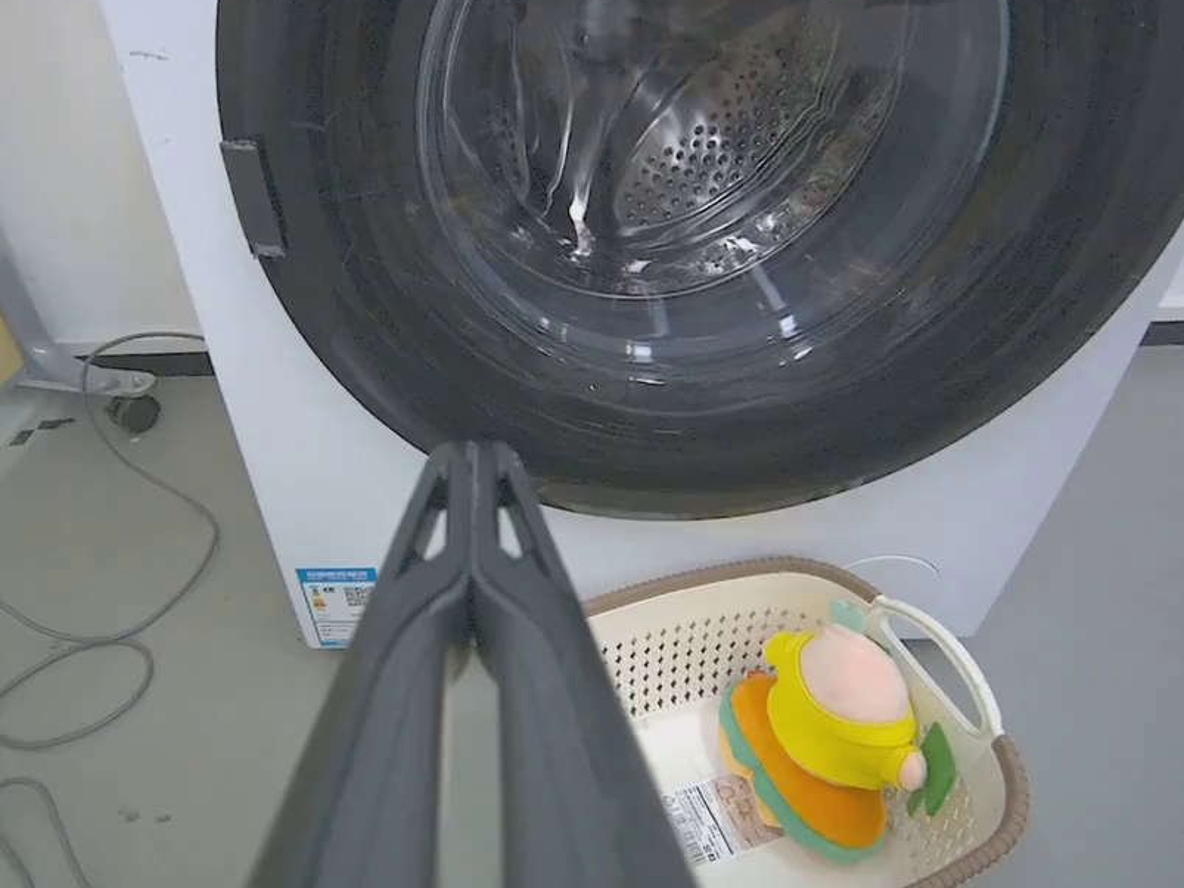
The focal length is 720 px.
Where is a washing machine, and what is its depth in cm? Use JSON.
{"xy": [689, 198], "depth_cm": 44.9}
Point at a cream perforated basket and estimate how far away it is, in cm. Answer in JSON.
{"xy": [681, 629], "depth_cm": 58.0}
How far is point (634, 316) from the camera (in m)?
0.484
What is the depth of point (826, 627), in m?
0.524
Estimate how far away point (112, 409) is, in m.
1.055
